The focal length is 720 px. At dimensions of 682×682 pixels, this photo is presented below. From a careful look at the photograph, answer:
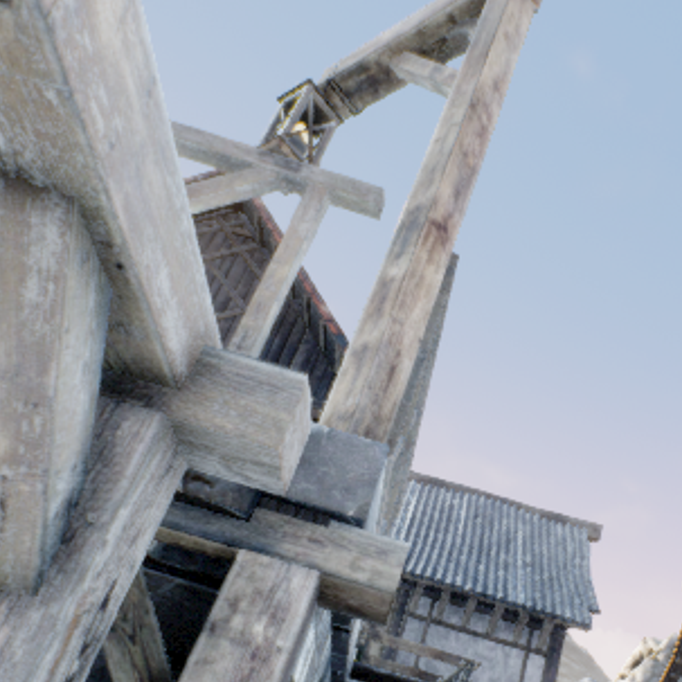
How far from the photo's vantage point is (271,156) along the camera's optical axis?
10.4ft

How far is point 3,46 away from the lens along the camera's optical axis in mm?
1016

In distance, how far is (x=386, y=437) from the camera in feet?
8.40

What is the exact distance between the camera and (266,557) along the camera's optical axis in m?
2.21

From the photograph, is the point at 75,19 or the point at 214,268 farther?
the point at 214,268

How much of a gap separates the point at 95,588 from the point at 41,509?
0.77 ft

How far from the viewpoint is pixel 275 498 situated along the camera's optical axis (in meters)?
2.35

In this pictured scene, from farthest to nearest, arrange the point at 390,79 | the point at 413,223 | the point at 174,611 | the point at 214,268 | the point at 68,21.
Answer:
the point at 214,268, the point at 390,79, the point at 413,223, the point at 174,611, the point at 68,21

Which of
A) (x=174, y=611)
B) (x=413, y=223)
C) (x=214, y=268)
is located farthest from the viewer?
(x=214, y=268)

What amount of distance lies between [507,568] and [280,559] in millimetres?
12264

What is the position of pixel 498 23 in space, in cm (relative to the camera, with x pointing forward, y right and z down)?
(375, 80, -151)

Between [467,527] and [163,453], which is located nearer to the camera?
[163,453]

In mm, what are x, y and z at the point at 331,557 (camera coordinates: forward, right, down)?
(2234, -24, 691)

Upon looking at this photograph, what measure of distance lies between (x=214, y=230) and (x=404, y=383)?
330 inches

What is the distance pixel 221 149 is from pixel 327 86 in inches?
74.4

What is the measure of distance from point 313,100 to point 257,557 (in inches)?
122

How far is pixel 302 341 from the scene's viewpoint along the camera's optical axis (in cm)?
968

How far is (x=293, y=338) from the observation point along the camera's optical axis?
9745 mm

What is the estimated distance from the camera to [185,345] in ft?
5.21

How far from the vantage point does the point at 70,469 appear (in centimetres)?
138

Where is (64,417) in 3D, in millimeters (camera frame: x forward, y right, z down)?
(1315, -459, 144)

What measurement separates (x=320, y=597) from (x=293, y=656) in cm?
25

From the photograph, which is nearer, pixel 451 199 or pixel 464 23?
pixel 451 199
